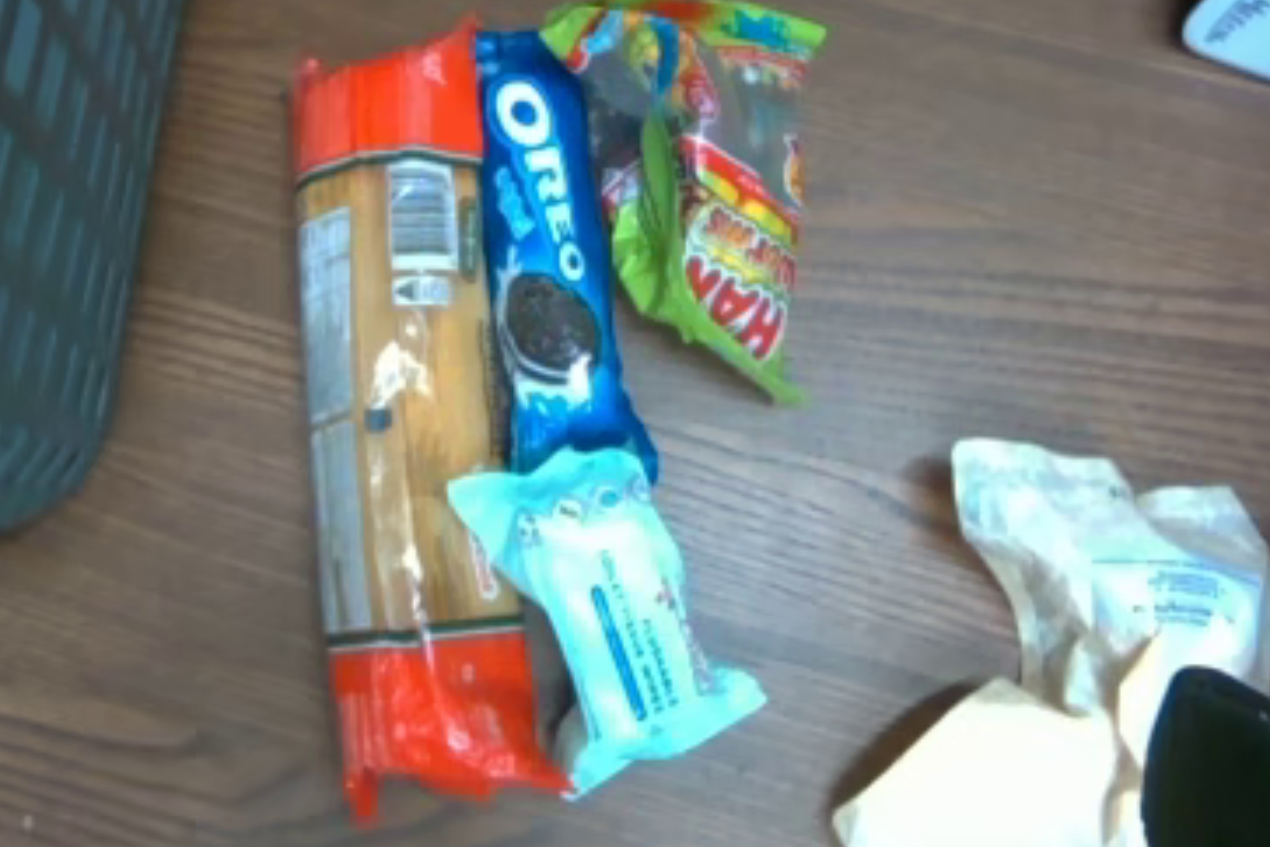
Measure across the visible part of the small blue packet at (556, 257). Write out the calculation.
Actual size ≈ 17.3 cm
Opposite edges: (528, 34), (582, 451)
Size in pixels = sqrt((582 - 528)^2 + (451 - 34)^2) = 420 px
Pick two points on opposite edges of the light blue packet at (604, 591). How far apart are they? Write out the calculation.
Actual size ≈ 11.3 cm
Opposite edges: (550, 460), (672, 755)
Size in pixels = sqrt((672 - 550)^2 + (755 - 460)^2) = 319 px
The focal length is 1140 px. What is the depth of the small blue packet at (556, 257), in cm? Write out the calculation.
Depth = focal length * actual size / size in pixels = 1140 * 17.3 / 420 = 47.0 cm
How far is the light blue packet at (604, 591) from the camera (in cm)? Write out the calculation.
Depth = focal length * actual size / size in pixels = 1140 * 11.3 / 319 = 40.4 cm
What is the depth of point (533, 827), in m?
0.428
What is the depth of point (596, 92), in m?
0.467
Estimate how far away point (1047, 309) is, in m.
0.481
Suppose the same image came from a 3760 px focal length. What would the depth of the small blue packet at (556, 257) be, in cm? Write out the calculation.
Depth = focal length * actual size / size in pixels = 3760 * 17.3 / 420 = 154.9 cm
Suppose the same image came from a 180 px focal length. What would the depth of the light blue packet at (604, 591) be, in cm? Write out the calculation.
Depth = focal length * actual size / size in pixels = 180 * 11.3 / 319 = 6.4 cm
